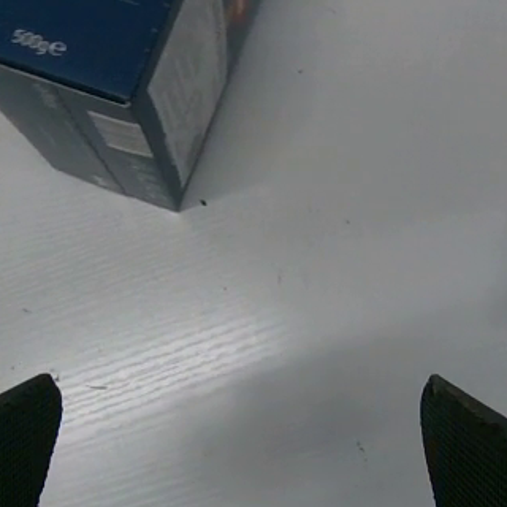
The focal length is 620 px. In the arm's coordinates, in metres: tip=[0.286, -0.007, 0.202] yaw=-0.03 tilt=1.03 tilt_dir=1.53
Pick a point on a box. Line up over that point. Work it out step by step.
Box: at (100, 37)
Going straight down, the gripper lands at: (243, 397)
Gap right in the image ≈ -0.051 m
Gap up in the image ≈ 0.123 m
Image right, in the arm's axes = (cos(yaw), sin(yaw)) = (cos(-0.03), sin(-0.03)) = (1.000, -0.030)
Image up, in the arm's axes = (-sin(yaw), cos(yaw)) = (0.030, 1.000)
Move = gap right * image right + gap up * image up = -0.051 * (1.000, -0.030) + 0.123 * (0.030, 1.000) = (-0.047, 0.125) m
Goal = tip + move = (0.286, -0.007) + (-0.047, 0.125) = (0.239, 0.118) m
Distance to move = sqrt((-0.047)^2 + 0.125^2) = 0.134 m
Lined up to begin with (within 0.02 m)? 0.134 >= 0.02, so no
